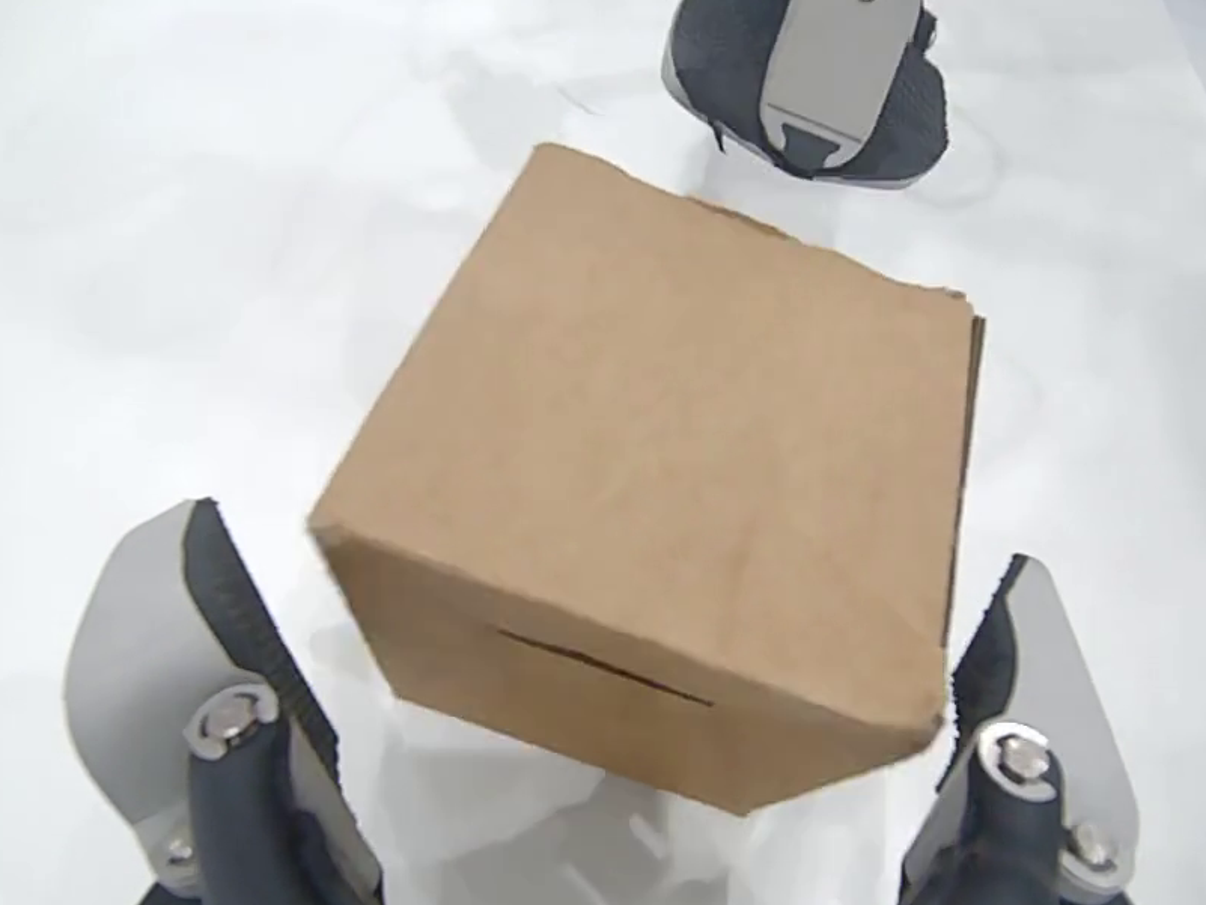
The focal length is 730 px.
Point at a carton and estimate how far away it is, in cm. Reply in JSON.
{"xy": [663, 472], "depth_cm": 9.2}
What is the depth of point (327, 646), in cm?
15.4
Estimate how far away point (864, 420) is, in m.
0.103
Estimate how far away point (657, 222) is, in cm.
11.0
